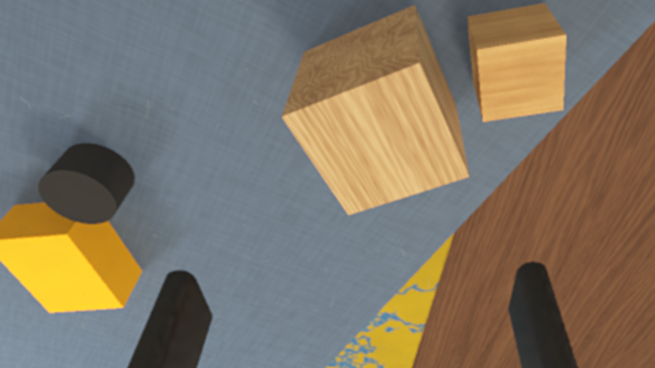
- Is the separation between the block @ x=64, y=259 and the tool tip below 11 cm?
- no
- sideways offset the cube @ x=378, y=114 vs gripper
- right 0.4 cm
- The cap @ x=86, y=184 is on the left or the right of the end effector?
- left
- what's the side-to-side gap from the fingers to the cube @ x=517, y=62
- right 6.1 cm
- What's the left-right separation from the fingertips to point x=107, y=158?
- left 14.4 cm
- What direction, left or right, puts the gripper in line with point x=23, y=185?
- left
